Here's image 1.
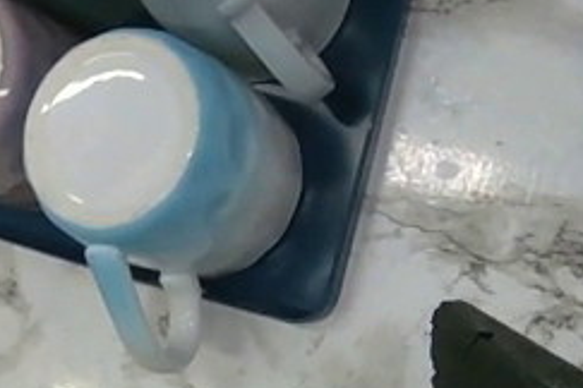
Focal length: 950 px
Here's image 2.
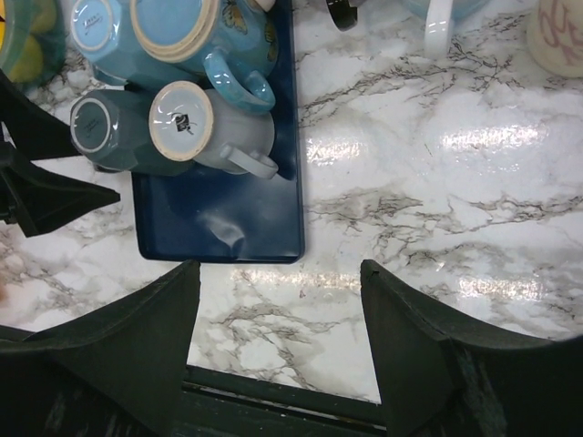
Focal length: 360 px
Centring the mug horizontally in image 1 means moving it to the right.
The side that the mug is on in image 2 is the left.
